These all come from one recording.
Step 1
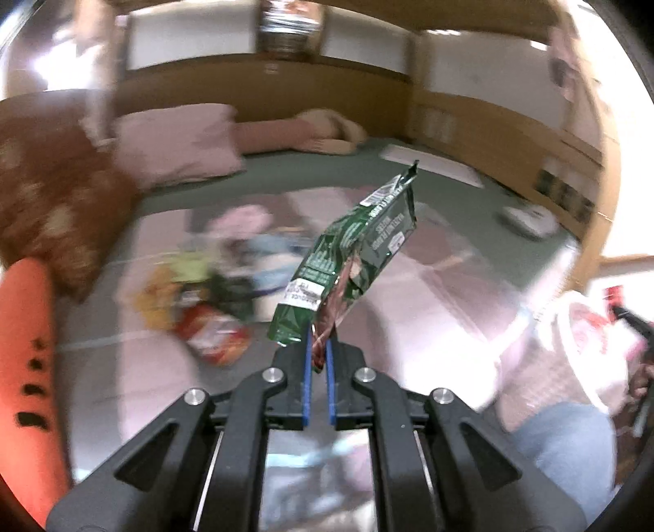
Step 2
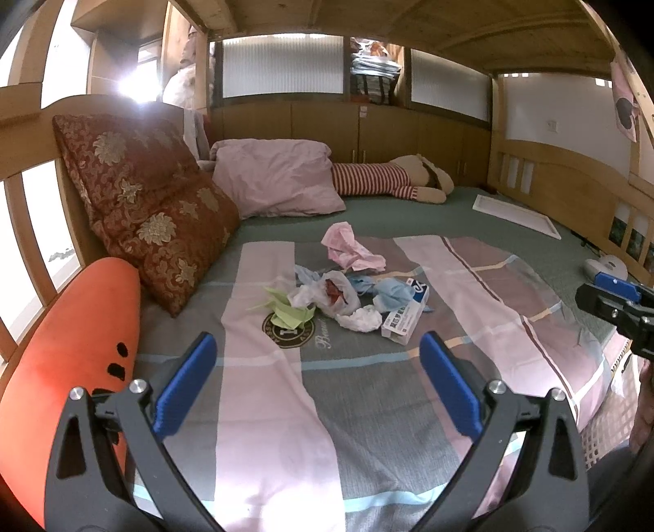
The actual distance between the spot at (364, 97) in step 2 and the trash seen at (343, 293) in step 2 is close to 143.2 cm.
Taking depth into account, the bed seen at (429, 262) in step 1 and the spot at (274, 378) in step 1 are 47.1 cm apart.
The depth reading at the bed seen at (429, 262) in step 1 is 47.5 cm.
